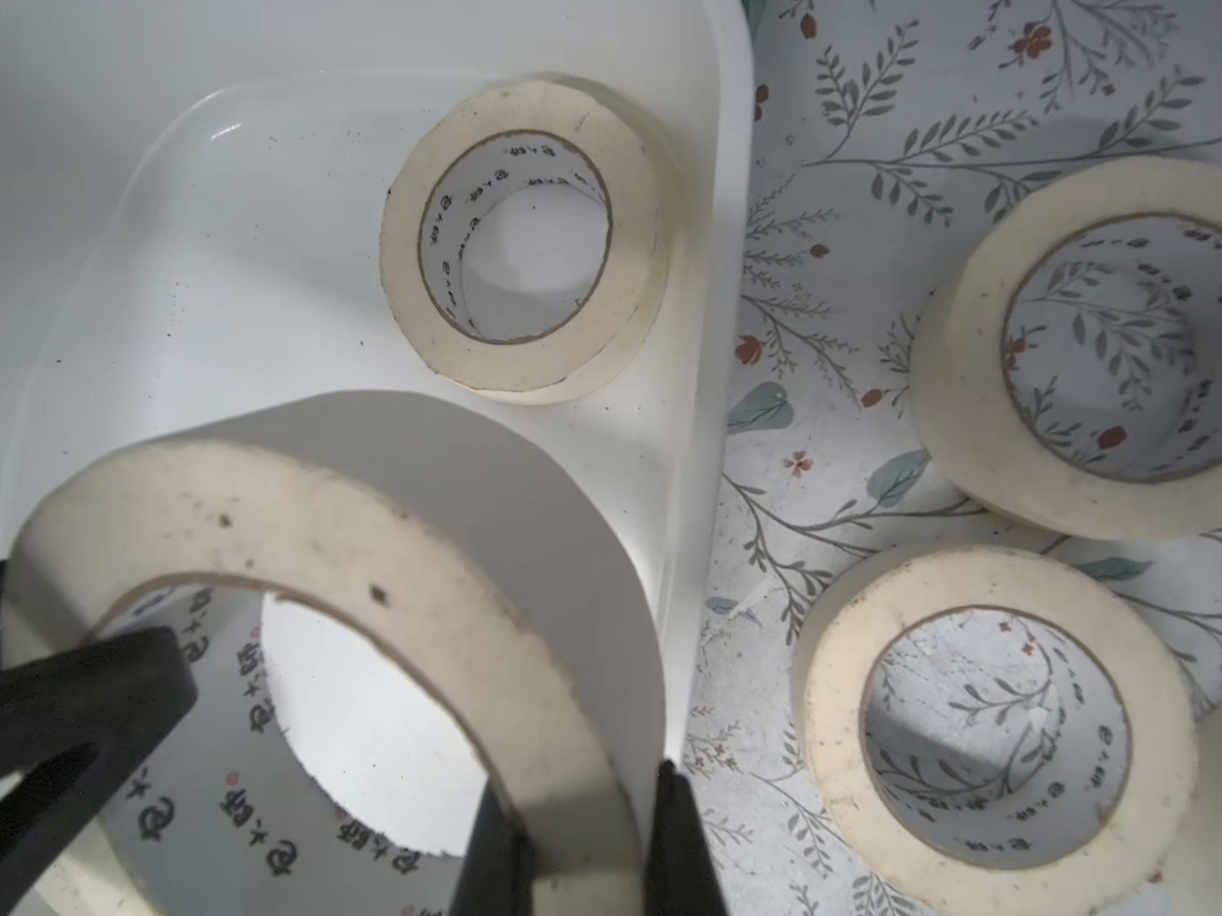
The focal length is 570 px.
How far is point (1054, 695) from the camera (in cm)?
21.8
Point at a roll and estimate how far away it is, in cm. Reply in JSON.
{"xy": [529, 135], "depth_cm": 23.5}
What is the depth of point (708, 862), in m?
0.069
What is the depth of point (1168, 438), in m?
0.209
